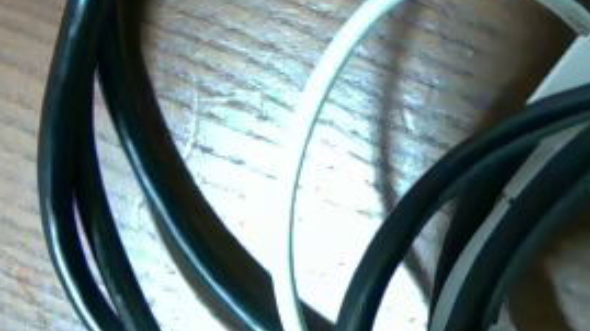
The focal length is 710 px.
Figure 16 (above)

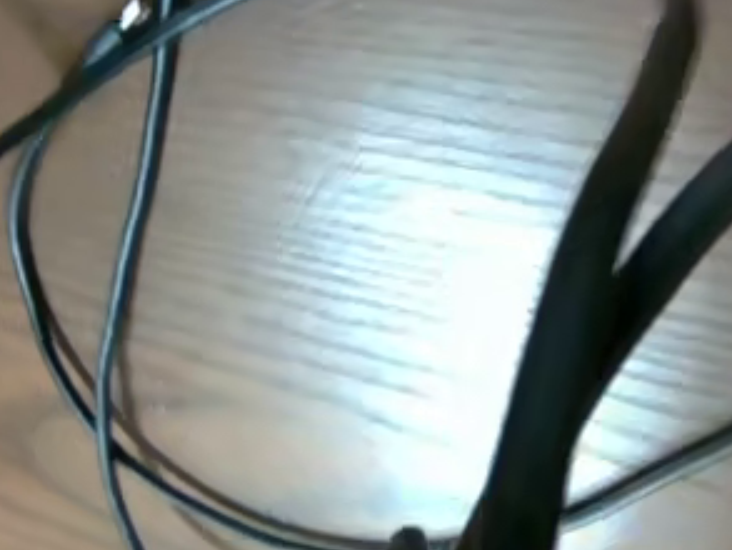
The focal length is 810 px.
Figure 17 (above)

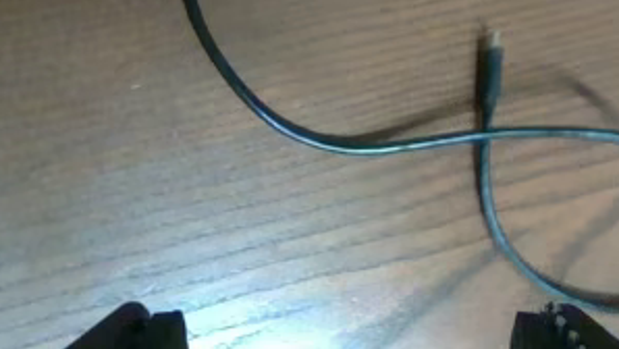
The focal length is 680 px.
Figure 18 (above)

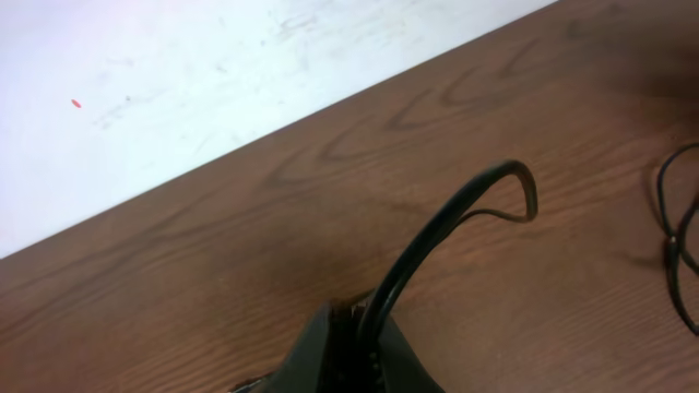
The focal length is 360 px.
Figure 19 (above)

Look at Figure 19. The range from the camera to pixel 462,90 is 0.549 m.
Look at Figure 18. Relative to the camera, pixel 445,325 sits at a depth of 0.282 m.
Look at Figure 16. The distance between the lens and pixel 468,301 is 0.096 m.
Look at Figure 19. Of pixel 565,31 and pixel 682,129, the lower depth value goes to pixel 682,129.
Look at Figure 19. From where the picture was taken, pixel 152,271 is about 0.473 m away.
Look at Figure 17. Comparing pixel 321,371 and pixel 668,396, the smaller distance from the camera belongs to pixel 668,396.
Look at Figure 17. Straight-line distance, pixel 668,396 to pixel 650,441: 0.015 m.
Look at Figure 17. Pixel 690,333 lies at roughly 0.184 m from the camera.
